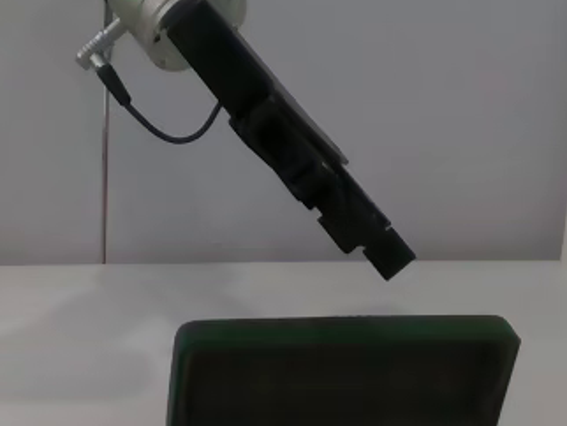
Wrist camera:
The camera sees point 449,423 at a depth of 54 cm.
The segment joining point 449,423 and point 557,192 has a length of 41 cm.
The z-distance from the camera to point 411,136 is 86 cm.
